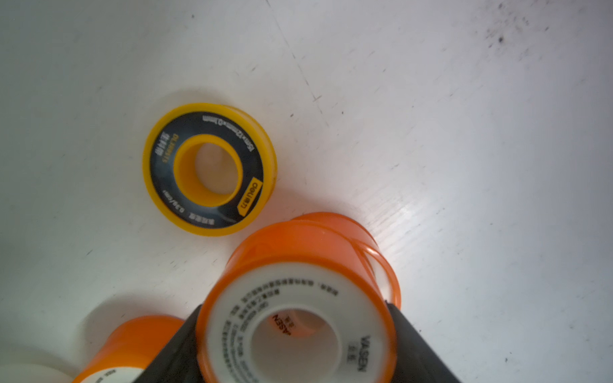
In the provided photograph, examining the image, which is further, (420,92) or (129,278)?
(129,278)

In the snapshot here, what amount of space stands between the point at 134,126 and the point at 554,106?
0.202 metres

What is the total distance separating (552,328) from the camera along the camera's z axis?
0.141 meters

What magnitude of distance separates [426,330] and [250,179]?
0.446 feet

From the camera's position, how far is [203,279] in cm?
12.7

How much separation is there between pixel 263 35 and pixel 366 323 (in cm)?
11.1

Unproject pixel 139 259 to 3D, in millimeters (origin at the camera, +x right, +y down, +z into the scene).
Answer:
(-91, 35, 123)

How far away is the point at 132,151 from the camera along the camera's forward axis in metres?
0.109

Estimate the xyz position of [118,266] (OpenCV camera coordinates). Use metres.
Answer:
(-0.103, 0.039, 0.124)

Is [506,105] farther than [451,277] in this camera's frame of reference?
No

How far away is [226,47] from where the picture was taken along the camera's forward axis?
0.099 m

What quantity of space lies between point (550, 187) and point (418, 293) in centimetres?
8.7

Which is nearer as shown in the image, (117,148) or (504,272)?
(117,148)

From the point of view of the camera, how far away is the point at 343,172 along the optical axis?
0.114 metres

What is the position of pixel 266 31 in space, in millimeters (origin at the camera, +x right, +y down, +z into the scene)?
(-18, -66, 98)

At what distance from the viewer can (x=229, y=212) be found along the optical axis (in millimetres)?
100

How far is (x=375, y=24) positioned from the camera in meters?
0.098

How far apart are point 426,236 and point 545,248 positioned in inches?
2.73

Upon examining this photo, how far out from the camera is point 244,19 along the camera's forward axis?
0.317 ft

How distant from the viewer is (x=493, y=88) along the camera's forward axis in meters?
0.106

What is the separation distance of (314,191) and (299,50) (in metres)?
0.062
